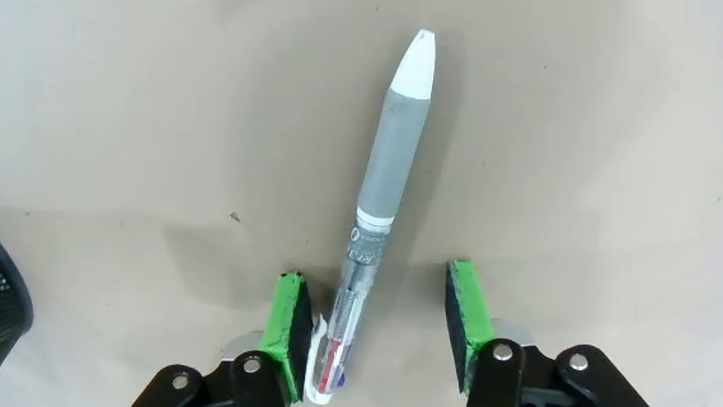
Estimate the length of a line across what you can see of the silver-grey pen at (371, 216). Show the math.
True span: about 1.1 cm
Edges: (356, 212), (392, 223)
Span in the image = sqrt((392 - 356)^2 + (223 - 212)^2) = 38 px
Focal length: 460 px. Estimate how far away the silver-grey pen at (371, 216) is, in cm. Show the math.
Distance from the camera = focal length * true span / span in the image = 460 * 1.1 / 38 = 13.3 cm
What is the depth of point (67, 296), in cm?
15.9
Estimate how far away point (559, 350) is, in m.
0.164
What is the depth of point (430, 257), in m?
0.143
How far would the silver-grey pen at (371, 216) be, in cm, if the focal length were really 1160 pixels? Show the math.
Distance from the camera = focal length * true span / span in the image = 1160 * 1.1 / 38 = 33.6 cm
